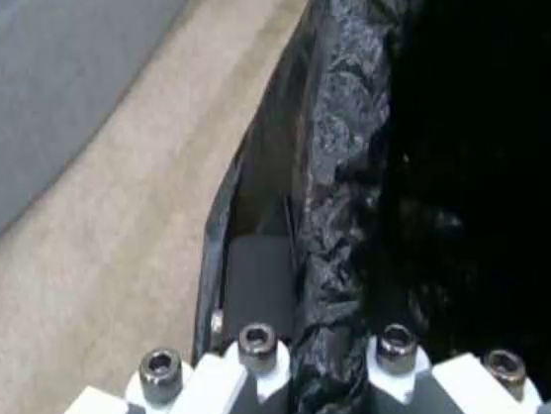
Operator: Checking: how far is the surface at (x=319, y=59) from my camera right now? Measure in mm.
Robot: 112
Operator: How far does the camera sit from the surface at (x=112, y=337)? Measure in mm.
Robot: 493
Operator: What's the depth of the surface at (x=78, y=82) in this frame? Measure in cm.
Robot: 61.5
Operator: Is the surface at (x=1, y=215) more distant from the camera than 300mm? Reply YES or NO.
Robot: YES
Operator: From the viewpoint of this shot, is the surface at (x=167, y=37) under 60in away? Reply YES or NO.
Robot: YES
